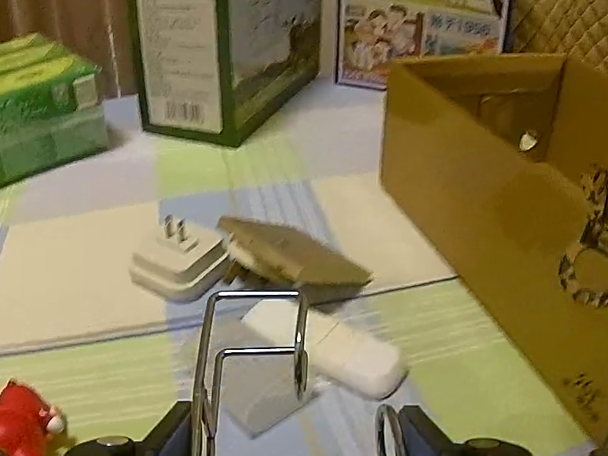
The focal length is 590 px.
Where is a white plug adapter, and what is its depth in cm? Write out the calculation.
Pixel: (178, 261)
Edge pixels: (143, 241), (219, 278)
Apparent size = √((219 - 143)² + (278 - 241)²) = 85 px
Actual size ≈ 6.5 cm
Depth = focal length × actual size / apparent size = 590 × 6.5 / 85 = 45.1 cm
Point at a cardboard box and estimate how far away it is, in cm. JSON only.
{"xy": [501, 211], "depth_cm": 37.2}
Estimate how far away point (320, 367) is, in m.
0.368
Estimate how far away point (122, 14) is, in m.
1.376
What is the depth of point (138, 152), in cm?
61.2
